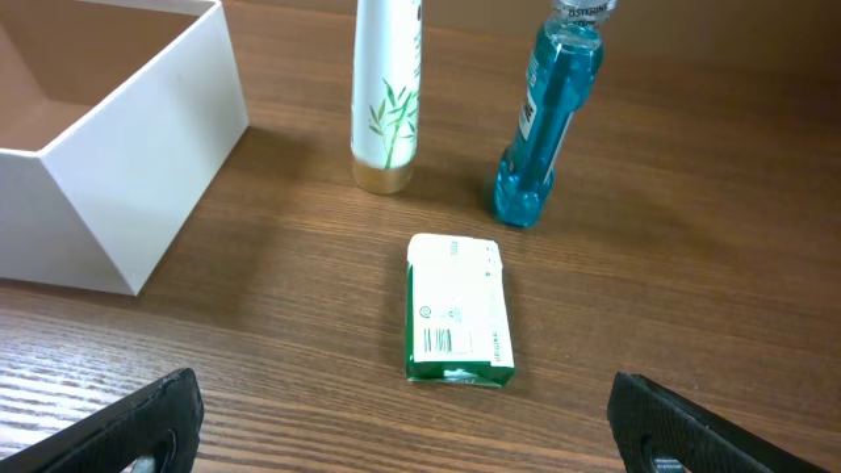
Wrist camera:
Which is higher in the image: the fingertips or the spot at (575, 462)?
In the image, the fingertips appear higher than the spot at (575, 462).

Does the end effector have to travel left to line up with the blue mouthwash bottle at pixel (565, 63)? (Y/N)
N

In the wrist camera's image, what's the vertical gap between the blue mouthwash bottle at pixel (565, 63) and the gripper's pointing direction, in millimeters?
It's 60 mm up.

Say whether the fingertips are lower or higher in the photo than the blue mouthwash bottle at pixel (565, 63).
In the photo, the fingertips appear lower than the blue mouthwash bottle at pixel (565, 63).

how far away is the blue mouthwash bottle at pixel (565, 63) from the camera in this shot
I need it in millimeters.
Estimated at 230 mm.

